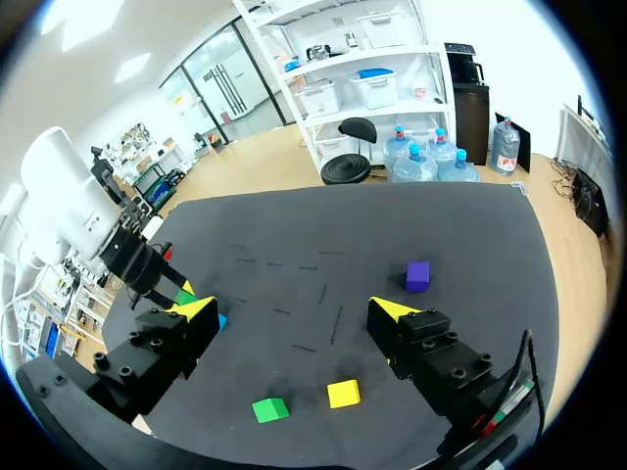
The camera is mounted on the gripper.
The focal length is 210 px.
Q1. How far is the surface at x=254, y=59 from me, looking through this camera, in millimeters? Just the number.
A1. 2446

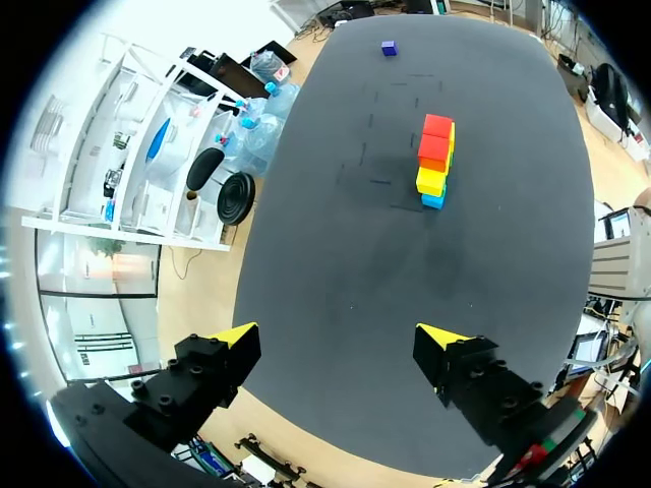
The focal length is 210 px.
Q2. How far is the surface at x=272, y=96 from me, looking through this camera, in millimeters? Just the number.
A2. 1024

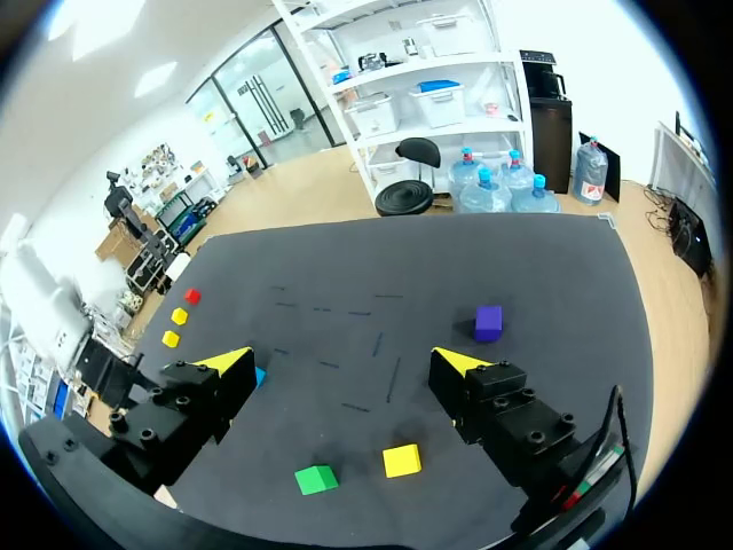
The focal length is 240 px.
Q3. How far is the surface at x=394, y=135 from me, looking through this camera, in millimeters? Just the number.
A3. 1265

